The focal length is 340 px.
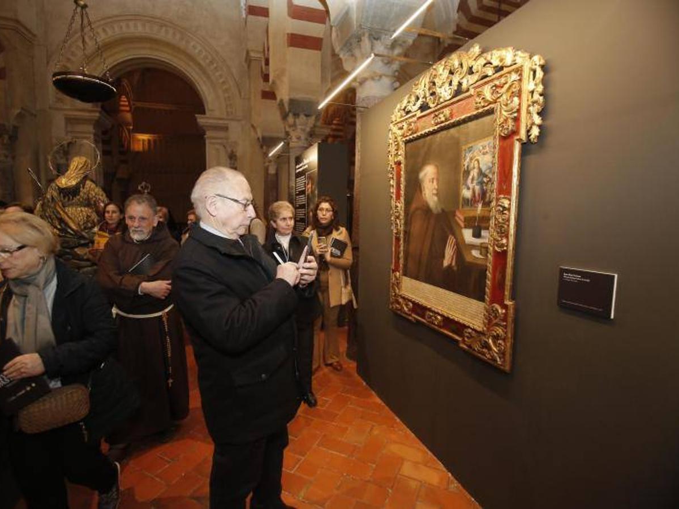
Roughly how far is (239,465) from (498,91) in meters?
2.23

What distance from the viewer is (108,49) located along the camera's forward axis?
7753mm

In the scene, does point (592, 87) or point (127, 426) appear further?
point (127, 426)

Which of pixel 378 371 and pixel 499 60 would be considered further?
pixel 378 371

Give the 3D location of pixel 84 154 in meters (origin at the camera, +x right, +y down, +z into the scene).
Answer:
(-6.10, -2.38, 7.81)

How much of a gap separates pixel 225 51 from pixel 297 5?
4580mm

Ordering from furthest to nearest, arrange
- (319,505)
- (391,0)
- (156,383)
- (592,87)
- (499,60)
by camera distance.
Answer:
(391,0), (156,383), (319,505), (499,60), (592,87)

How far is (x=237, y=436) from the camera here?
147cm

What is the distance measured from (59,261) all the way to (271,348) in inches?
46.8

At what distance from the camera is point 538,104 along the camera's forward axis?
1.64 metres

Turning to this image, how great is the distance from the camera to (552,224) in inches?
65.0

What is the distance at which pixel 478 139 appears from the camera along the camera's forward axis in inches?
78.7

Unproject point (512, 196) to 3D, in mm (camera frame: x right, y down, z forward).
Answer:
(877, -295, 1776)

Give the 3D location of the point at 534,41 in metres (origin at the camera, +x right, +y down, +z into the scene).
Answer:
(0.94, -1.03, 1.70)

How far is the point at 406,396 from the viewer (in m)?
2.96

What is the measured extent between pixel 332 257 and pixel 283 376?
2.11 metres

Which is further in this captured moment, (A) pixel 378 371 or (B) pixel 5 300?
(A) pixel 378 371

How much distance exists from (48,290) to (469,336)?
7.55ft

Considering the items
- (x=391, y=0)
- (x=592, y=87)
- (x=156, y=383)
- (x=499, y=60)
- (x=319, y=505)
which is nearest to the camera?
(x=592, y=87)

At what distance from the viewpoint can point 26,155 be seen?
7.05m

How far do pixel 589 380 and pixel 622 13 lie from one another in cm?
148

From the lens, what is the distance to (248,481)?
1.56 metres

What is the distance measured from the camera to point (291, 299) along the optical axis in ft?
4.67
